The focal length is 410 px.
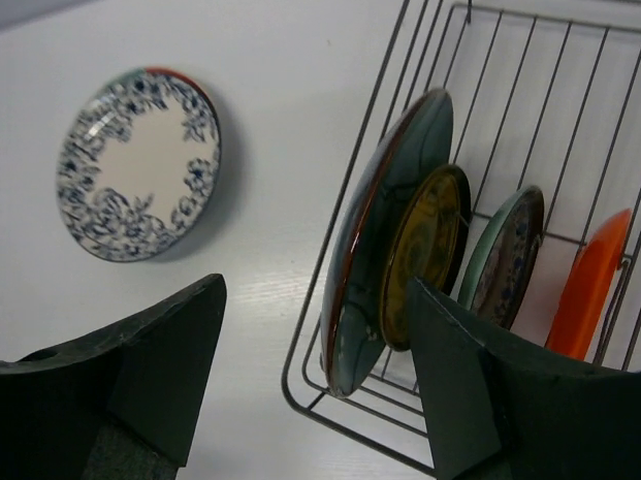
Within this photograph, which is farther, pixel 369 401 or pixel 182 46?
pixel 182 46

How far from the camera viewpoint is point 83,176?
1.570 feet

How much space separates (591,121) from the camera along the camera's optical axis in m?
0.353

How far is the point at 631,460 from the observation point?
41mm

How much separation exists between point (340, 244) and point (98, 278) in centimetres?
39.9

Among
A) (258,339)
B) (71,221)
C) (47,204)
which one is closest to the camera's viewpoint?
(258,339)

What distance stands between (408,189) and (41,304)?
1.620 feet

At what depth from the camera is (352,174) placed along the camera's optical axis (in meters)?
0.414

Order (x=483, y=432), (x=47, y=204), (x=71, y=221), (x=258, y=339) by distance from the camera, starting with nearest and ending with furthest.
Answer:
(x=483, y=432), (x=258, y=339), (x=71, y=221), (x=47, y=204)

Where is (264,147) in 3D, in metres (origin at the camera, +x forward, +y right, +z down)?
(0.444, -0.061, -0.102)

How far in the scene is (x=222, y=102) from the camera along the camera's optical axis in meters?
0.465

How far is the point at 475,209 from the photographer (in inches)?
14.68

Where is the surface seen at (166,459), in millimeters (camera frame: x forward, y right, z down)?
(98, -37, 53)

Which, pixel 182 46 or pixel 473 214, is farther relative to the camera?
pixel 182 46

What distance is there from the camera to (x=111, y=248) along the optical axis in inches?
17.48

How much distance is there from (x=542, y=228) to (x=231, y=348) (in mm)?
323

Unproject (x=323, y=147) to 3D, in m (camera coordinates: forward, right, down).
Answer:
(0.425, 0.003, -0.098)

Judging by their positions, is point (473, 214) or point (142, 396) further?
point (473, 214)

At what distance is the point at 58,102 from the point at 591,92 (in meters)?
0.620

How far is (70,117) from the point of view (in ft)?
1.727

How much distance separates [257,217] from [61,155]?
0.255 m

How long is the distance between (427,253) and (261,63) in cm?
29.5

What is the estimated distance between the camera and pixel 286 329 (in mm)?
417
